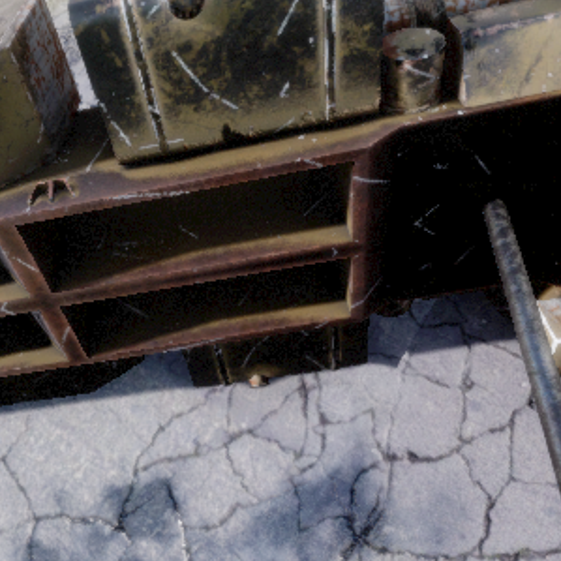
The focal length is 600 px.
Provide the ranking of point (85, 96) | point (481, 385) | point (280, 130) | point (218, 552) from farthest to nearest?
point (85, 96) → point (481, 385) → point (218, 552) → point (280, 130)

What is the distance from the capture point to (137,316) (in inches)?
167

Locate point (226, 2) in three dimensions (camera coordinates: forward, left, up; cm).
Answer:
(267, 26, 121)

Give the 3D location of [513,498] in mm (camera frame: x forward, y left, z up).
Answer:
(4384, -1502, -1477)

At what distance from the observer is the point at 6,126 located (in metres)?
3.06

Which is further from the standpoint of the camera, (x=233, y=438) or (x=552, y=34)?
(x=233, y=438)

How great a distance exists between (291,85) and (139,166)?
2.94ft

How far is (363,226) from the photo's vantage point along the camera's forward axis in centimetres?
353

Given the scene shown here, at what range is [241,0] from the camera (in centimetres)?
268

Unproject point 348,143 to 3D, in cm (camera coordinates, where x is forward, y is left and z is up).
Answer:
(318, -30, 69)

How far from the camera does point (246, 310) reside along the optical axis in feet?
13.9

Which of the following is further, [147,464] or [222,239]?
[147,464]

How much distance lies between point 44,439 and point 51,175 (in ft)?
8.10

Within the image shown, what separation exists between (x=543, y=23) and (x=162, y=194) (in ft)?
6.52

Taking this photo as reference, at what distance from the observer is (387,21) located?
335 cm

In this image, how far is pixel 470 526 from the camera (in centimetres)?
429

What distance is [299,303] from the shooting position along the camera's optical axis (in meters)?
4.24

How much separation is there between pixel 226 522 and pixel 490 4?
3.59m

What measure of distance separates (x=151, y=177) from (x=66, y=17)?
5.87 metres

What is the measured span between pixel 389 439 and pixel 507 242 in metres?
1.81

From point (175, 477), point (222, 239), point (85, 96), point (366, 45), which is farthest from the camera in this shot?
point (85, 96)

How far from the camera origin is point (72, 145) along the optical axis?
3432 mm

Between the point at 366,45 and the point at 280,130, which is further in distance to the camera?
the point at 280,130
